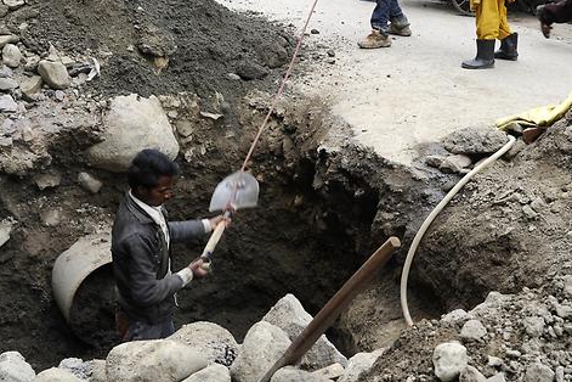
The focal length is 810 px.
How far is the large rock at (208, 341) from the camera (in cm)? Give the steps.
Opposite edges: (183, 325), (236, 356)
Physical size ≈ 29.5 cm
Apparent size = √((236 - 183)² + (356 - 325)²) = 61 px
Distance from the camera = focal length × physical size / apparent size = 810 × 29.5 / 61 = 391.7 cm
